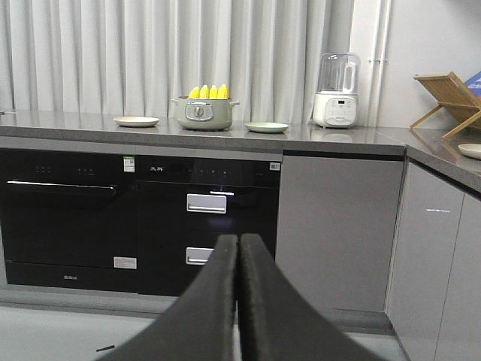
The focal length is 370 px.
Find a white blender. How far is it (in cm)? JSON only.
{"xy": [336, 90], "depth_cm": 185.7}
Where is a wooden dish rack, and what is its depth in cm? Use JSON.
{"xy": [447, 101], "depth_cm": 177.3}
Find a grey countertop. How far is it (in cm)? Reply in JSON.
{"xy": [331, 138], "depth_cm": 150.0}
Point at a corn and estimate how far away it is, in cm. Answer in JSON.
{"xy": [205, 92], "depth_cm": 170.0}
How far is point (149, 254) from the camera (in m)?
1.595
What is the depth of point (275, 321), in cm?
7.1
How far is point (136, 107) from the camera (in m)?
2.083
